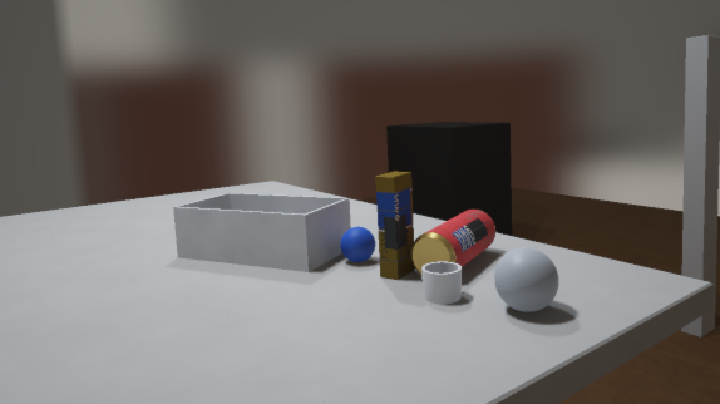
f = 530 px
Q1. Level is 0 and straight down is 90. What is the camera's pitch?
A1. 11 degrees

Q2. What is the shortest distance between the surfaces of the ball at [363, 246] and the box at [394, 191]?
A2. 3.5 centimeters

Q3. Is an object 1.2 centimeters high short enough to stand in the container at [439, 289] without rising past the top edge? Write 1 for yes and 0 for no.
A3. 1

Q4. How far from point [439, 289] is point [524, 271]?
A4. 8.7 centimeters

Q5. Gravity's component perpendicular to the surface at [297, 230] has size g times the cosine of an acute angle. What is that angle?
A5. 90 degrees

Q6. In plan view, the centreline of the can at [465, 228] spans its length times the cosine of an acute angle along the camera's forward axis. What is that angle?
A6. 34 degrees

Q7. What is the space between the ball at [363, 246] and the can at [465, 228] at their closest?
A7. 6.7 centimeters

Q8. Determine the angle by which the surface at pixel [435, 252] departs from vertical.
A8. 0 degrees

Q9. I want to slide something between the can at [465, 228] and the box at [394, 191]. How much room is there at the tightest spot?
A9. 0.9 centimeters

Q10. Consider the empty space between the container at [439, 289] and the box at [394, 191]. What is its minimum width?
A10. 5.0 centimeters

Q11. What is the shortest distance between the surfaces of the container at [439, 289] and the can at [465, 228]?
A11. 1.6 centimeters

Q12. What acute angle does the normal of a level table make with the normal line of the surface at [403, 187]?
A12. 90 degrees

